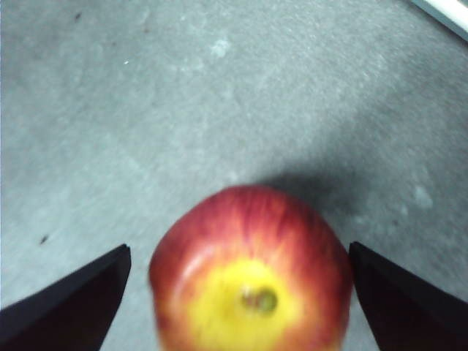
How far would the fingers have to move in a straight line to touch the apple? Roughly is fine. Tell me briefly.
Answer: 3cm.
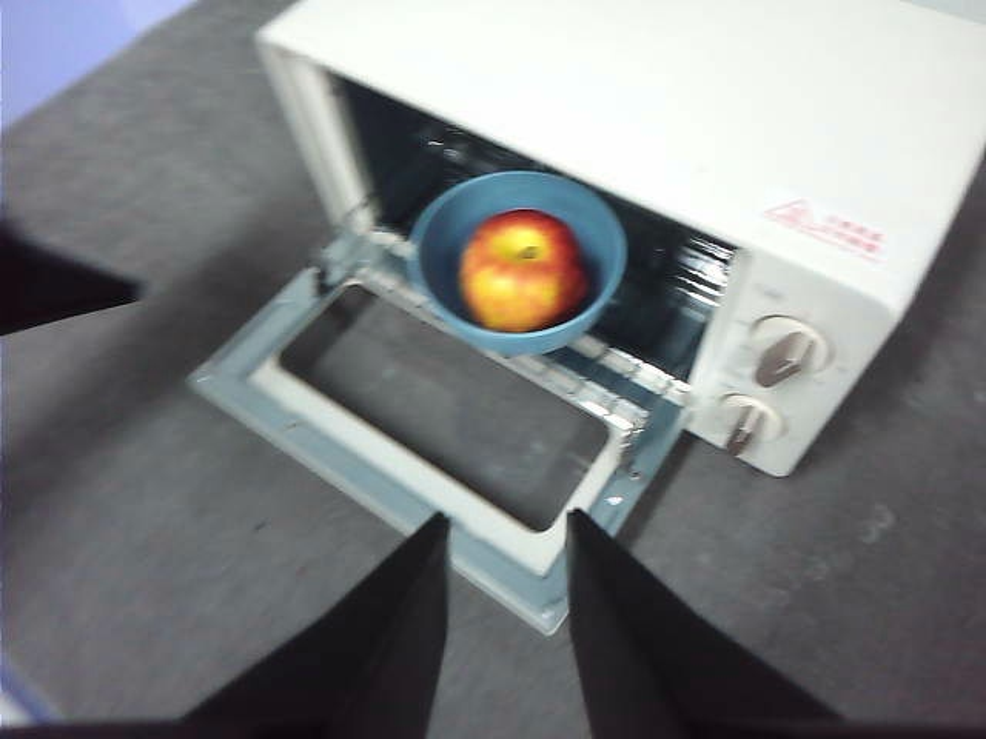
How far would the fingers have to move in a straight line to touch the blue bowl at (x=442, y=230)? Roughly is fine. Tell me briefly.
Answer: 32cm.
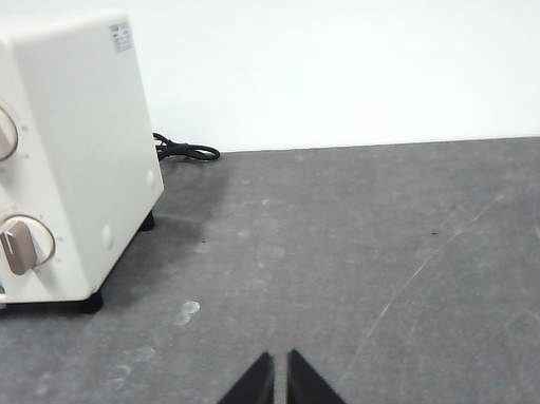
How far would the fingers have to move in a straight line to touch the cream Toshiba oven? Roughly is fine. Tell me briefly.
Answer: 24cm.
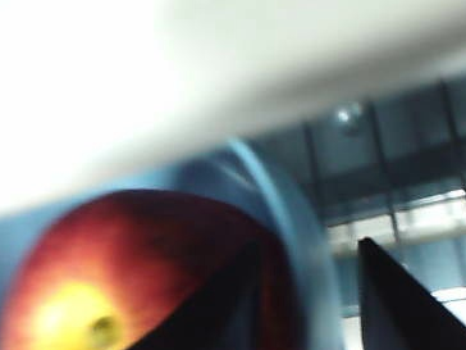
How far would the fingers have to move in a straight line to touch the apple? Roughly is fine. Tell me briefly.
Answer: 4cm.
